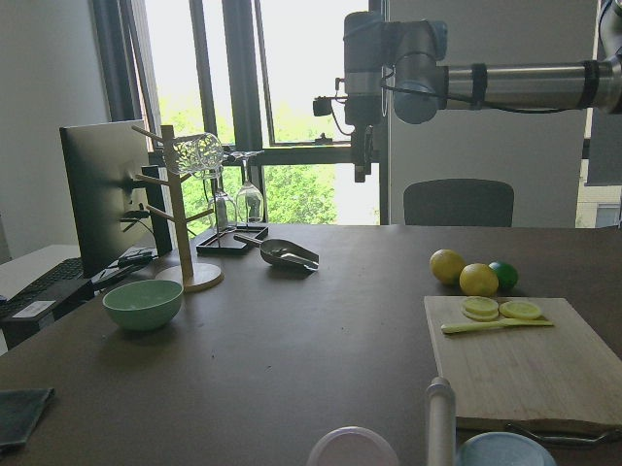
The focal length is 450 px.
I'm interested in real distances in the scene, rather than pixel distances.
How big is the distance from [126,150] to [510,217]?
1409 millimetres

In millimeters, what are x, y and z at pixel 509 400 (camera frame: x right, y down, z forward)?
(233, 194, 530)

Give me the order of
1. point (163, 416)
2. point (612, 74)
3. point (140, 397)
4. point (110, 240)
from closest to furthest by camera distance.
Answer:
point (163, 416) → point (140, 397) → point (612, 74) → point (110, 240)

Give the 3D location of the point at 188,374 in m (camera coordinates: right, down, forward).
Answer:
(-0.176, 0.198, 0.646)

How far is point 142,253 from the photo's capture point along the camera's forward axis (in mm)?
1398

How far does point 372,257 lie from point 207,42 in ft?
2.733

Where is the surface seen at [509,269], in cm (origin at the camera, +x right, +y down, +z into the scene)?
(37.2, 6.3, 84.8)

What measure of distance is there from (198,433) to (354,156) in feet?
1.581

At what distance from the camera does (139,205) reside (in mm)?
1229

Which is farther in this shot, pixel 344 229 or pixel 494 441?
pixel 344 229

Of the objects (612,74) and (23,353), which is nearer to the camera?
(612,74)

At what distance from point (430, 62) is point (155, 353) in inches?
24.55

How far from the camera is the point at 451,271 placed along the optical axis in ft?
2.883

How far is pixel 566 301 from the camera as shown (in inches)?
30.50

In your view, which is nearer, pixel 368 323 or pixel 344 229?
pixel 368 323

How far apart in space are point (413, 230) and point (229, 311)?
64.7cm

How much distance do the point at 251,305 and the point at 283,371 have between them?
0.237 m

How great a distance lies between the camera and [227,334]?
754 mm

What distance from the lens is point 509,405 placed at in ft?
1.713

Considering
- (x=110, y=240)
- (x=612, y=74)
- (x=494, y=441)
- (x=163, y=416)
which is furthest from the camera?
(x=110, y=240)

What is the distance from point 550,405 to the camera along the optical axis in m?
0.518

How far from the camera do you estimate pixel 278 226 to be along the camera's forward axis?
1.406 meters

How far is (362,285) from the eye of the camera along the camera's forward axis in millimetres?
920
